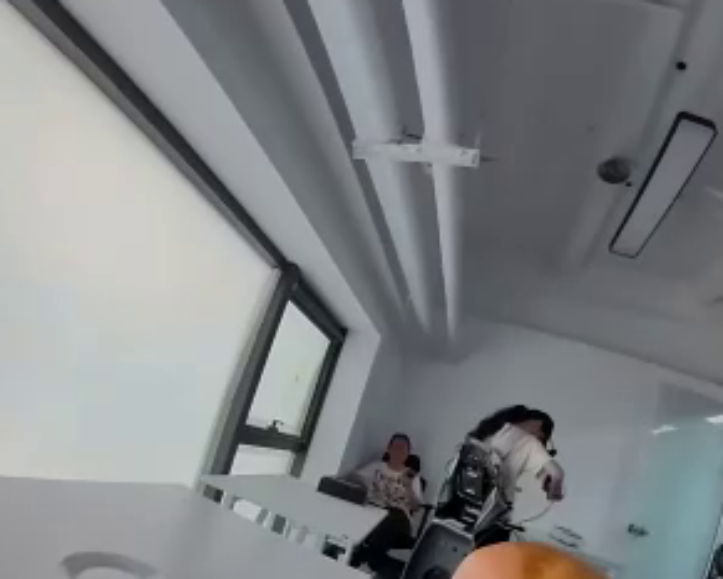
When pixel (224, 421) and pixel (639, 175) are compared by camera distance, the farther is pixel (639, 175).
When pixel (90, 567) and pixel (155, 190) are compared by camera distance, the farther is pixel (155, 190).
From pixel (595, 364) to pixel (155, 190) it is 3.22 metres.
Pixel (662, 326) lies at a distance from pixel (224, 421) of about 3.56 metres.
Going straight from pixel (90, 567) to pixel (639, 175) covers 2.92 metres.
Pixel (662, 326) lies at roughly 2.85 metres from the camera.
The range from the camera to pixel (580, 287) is 3.20 metres.
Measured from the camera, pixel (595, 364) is 2.82 metres away.
